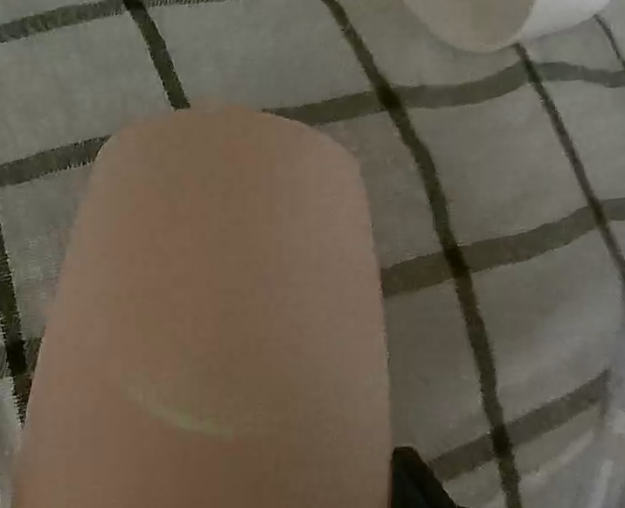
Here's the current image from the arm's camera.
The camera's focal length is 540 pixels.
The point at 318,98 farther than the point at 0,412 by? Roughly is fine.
4 centimeters.
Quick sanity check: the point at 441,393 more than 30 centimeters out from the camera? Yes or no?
No.
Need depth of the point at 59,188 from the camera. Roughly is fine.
13 centimeters.
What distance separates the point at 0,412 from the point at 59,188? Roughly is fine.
6 centimeters.
